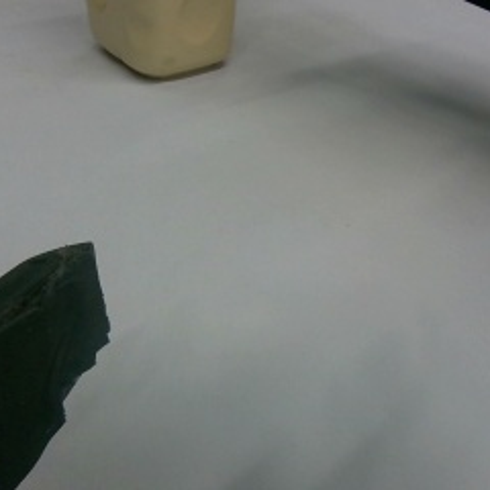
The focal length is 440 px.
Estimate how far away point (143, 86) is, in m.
0.295
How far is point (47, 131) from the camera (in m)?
0.245
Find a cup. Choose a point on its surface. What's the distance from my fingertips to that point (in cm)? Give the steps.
Where the fingertips would meet: at (315, 274), depth ≈ 11.4 cm
Cup: at (162, 33), depth ≈ 27.7 cm
Forward = object depth - fingertip depth = 27.7 - 11.4 = 16.3 cm
Right of the fingertips ≈ -8.2 cm
Down from the fingertips ≈ -14.0 cm
Straight-line distance = √(forward² + right² + down²) = √(16.3² + (-8.2)² + (-14.0)²) = 23.0 cm
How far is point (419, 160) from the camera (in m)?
0.285
